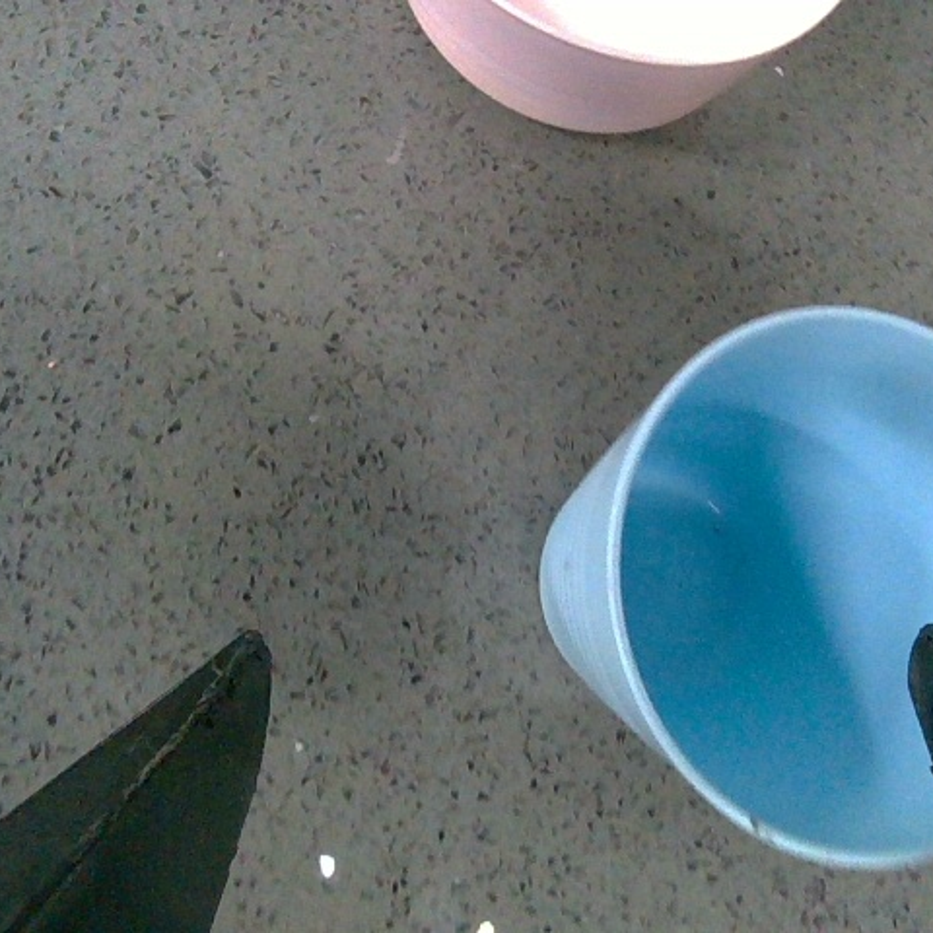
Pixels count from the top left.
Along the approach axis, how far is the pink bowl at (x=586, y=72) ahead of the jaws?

102 millimeters

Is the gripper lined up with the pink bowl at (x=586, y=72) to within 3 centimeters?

no

